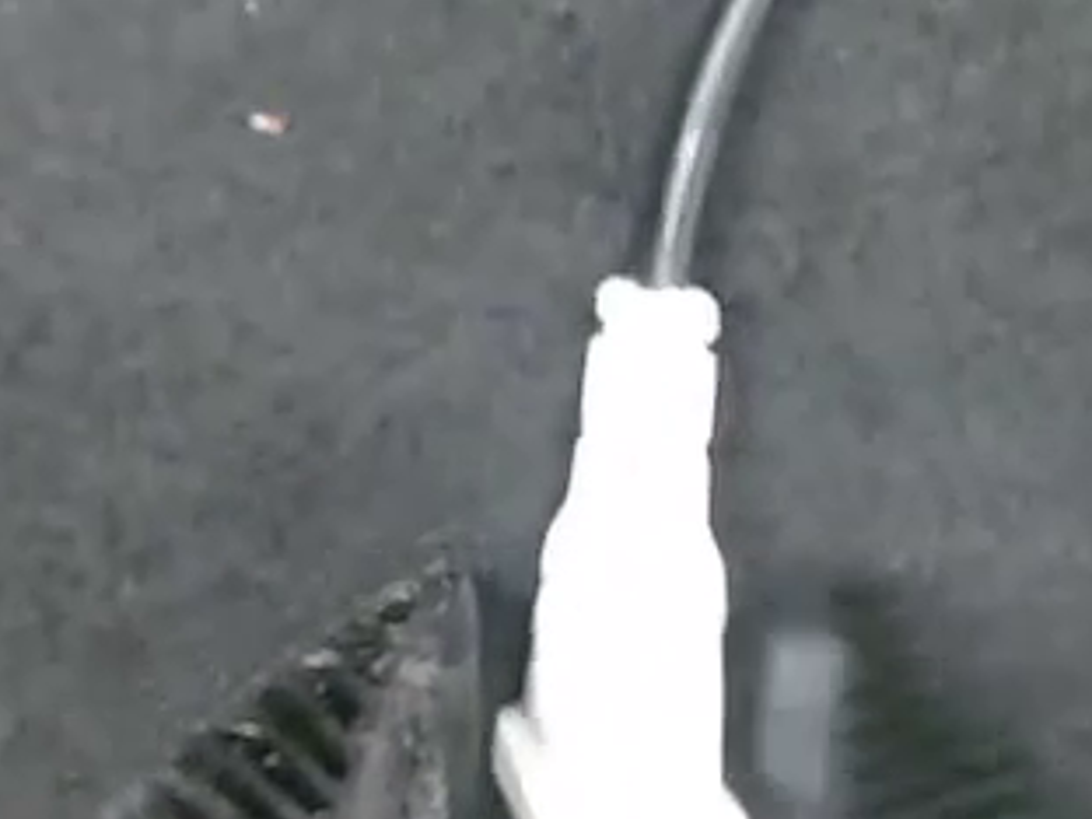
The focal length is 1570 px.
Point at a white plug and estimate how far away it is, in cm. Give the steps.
Position in the image: (610, 754)
Opposite edges: (528, 676), (724, 665)
Size in pixels = √((724 − 528)² + (676 − 665)²) = 196 px
Actual size ≈ 1.4 cm
Distance from the camera = focal length × actual size ÷ size in pixels = 1570 × 1.4 ÷ 196 = 11.2 cm
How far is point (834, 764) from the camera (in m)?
0.106
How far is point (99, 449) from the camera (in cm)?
11.4
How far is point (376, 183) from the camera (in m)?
0.109
